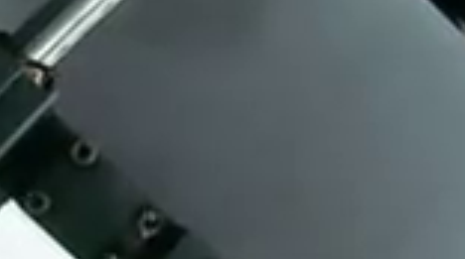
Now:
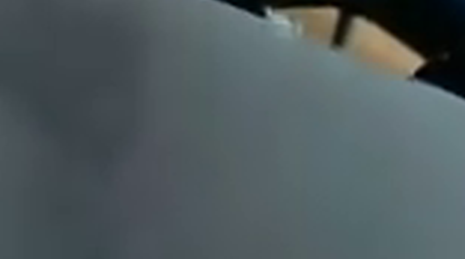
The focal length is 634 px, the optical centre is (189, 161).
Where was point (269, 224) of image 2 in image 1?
[339, 159]
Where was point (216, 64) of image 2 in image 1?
out of view
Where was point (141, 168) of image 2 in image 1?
[234, 61]
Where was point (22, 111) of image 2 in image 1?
out of view
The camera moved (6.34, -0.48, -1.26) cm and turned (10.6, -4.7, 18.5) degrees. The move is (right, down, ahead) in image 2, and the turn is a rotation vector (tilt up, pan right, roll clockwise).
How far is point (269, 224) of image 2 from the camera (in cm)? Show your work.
Match in image 1: (339, 159)
Lens distortion: small
Without the rotation = (339, 159) rotated by (-10.6, 4.7, -18.5) degrees = (406, 219)
Shift in x = 406 - 269 = 137 px
Pixels from centre = 406 - 189 = 217 px
Depth = (focal length × move right - pixels from centre × move ahead) / shift = (634 × 6.34 - 217 × (-1.26)) / 137 = (4019.56 - (-273.42)) / 137 = 4292.98 / 137 = 31.3 cm
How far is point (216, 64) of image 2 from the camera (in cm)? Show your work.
Match in image 1: out of view, so can't triangulate
Estimated depth ≈ 34.3 cm
